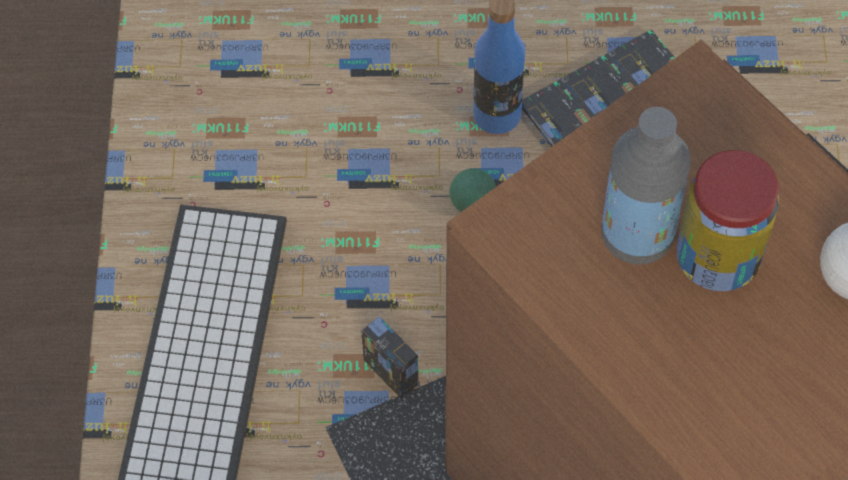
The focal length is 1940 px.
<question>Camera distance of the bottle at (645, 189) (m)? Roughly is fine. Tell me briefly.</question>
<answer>Roughly 1.6 meters from the viewpoint.</answer>
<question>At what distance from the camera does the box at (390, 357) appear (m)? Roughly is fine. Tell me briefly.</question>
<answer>It's 2.2 meters away.</answer>
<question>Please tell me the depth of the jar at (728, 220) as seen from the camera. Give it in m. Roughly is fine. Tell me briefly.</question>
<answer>The jar at (728, 220) sits about 1.6 meters away.</answer>
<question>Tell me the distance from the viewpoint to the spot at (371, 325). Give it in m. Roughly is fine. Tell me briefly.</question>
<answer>The camera is 2.2 meters from the spot at (371, 325).</answer>
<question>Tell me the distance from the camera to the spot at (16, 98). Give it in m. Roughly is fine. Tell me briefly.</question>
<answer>3.5 meters, roughly.</answer>
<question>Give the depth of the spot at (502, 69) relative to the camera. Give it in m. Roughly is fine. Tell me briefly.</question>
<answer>2.3 meters from the camera.</answer>
